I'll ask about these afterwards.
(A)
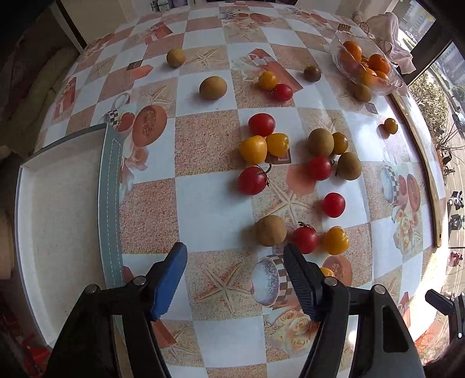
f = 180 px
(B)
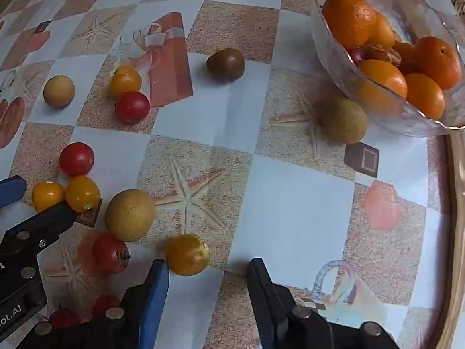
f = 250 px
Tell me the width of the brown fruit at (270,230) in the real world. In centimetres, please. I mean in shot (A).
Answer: 2.4 cm
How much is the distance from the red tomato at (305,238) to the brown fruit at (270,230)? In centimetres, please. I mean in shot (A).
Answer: 3.0 cm
